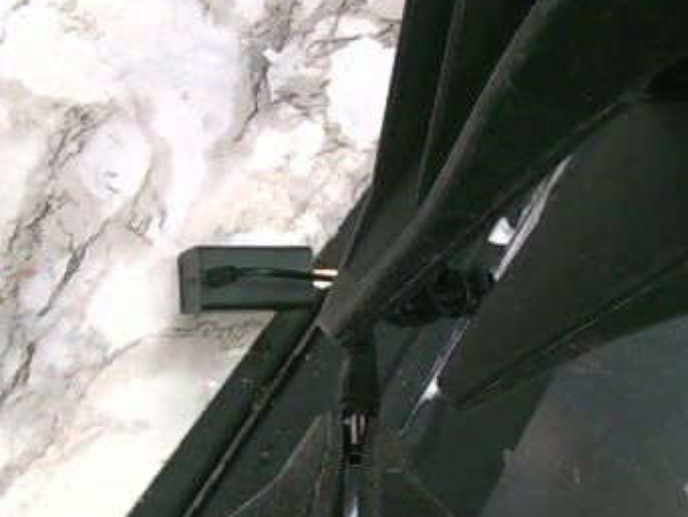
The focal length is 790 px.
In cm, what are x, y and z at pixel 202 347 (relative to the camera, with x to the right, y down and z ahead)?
(-6.1, 3.8, 34.1)

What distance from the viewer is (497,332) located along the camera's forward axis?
0.502ft

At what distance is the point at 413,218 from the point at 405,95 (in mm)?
33

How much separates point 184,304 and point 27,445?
82mm

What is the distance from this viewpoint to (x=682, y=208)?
0.123 meters

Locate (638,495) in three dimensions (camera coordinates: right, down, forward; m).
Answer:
(0.170, 0.136, 0.434)

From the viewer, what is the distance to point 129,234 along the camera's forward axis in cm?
33.4

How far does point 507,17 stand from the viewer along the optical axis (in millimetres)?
135

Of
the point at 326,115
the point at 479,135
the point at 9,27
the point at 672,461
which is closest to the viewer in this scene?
the point at 479,135

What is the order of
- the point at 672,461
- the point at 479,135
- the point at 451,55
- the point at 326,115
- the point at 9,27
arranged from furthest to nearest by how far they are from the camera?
the point at 672,461
the point at 326,115
the point at 9,27
the point at 451,55
the point at 479,135

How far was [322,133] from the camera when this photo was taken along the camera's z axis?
37.7cm

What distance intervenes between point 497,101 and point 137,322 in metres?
0.250

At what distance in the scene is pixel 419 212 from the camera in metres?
0.133

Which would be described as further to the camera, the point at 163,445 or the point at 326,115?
the point at 326,115

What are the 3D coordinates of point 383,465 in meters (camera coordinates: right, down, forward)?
(0.006, 0.030, 0.113)

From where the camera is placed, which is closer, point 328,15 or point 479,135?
point 479,135

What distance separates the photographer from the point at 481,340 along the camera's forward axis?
157mm

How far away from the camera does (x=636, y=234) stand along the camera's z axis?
0.425ft

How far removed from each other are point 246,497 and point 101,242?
125 mm

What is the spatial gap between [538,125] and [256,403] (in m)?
0.264

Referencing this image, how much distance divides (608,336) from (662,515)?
0.363 m

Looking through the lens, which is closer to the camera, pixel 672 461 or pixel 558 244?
pixel 558 244

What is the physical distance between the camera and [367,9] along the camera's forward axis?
39.5 centimetres
